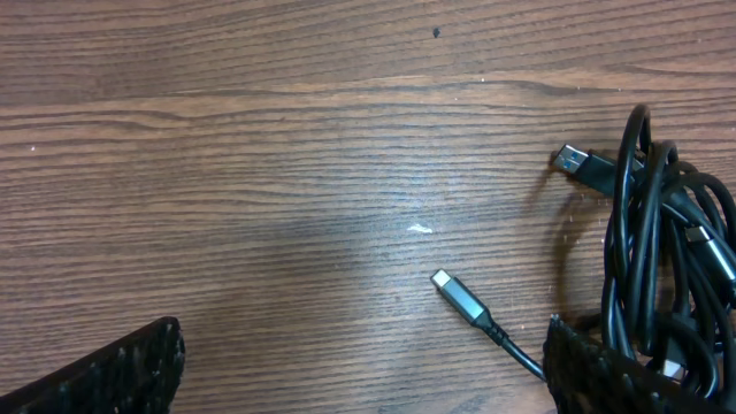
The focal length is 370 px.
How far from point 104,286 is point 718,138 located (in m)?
0.331

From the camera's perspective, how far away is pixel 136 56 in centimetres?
19.5

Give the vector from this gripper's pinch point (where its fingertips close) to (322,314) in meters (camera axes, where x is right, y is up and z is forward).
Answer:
(-0.021, -0.017, 0.082)

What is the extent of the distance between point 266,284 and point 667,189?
0.182 meters

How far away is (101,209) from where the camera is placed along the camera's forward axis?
180 millimetres

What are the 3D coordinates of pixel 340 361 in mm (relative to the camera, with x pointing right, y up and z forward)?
(-13, -72, 175)

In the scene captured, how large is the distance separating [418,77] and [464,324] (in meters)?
0.131

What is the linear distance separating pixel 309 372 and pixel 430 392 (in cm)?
5.7

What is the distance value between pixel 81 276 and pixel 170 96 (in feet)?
0.321

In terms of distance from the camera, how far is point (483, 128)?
7.86 inches

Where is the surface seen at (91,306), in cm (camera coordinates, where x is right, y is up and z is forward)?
(-12.9, -4.6, 17.2)

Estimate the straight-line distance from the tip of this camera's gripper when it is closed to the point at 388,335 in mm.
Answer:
88

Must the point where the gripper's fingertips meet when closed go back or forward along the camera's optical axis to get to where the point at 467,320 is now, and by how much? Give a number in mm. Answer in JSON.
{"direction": "forward", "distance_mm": 77}

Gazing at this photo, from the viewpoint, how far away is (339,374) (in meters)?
0.174

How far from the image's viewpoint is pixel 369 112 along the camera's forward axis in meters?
0.197

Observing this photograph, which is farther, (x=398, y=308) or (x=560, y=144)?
(x=560, y=144)

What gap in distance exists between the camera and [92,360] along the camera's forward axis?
6.8 cm

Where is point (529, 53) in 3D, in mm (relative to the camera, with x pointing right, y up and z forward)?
(90, 87, 210)

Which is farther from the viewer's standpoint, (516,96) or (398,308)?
(516,96)

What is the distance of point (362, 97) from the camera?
19.8cm

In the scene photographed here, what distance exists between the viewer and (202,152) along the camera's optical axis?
0.188 meters

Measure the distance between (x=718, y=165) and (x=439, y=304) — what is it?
0.576ft

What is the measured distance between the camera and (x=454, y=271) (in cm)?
18.5

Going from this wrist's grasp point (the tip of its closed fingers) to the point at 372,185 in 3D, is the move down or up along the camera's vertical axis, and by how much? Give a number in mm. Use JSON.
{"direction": "up", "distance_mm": 45}

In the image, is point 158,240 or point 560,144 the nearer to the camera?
point 158,240
